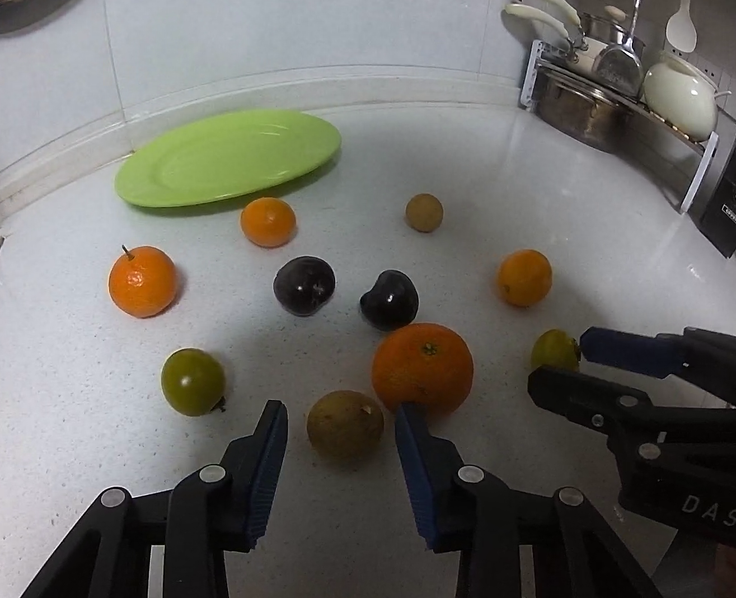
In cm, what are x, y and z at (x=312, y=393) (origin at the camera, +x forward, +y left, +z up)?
(14.4, 2.4, -4.1)

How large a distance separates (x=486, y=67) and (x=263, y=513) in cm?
71.3

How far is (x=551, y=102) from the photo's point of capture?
51.8 centimetres

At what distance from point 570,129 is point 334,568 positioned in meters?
0.72

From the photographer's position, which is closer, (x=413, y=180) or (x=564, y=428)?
(x=564, y=428)

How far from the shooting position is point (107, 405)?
0.408 ft

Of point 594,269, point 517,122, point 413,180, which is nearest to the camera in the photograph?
point 594,269

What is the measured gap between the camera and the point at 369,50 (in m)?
0.41

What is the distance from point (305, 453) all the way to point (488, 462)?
0.252 feet

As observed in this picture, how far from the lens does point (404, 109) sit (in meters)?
0.45

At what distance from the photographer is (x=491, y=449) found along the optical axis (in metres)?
0.13

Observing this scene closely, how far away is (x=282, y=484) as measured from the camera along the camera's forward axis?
11.5cm

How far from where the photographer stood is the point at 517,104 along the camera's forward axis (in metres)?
0.60

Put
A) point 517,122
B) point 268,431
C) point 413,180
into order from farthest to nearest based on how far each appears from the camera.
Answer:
point 517,122 → point 413,180 → point 268,431

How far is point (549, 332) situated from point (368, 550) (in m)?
0.13

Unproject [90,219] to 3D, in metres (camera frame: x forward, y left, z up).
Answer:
(0.229, 0.246, 0.077)

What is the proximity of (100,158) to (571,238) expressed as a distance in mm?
513

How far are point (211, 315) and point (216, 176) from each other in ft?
0.53

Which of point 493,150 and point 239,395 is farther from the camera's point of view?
point 493,150

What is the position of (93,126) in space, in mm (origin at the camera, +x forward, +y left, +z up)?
(277, 324, 220)

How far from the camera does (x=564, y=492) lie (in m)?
0.06

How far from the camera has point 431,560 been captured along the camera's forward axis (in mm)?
99

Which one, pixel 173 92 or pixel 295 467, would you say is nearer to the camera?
pixel 295 467
